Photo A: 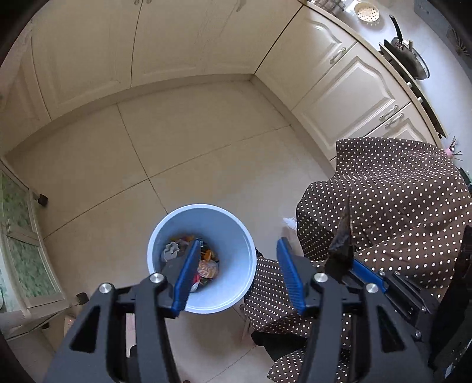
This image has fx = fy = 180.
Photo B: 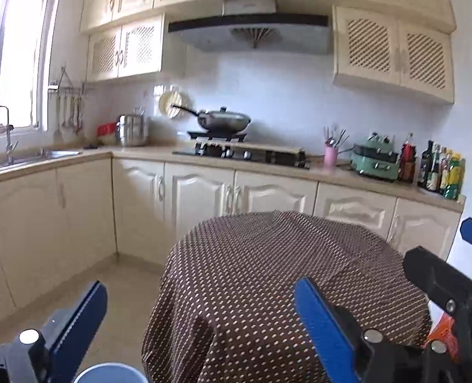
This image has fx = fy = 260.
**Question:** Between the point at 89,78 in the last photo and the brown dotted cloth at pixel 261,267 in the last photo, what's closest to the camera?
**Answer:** The brown dotted cloth at pixel 261,267 in the last photo.

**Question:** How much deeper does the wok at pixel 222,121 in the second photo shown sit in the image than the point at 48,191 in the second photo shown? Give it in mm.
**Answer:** 415 millimeters, approximately.

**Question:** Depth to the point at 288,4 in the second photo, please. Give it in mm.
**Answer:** Depth: 1236 millimeters.

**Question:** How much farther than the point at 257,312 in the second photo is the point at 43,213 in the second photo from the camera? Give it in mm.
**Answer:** Roughly 685 millimeters farther from the camera.

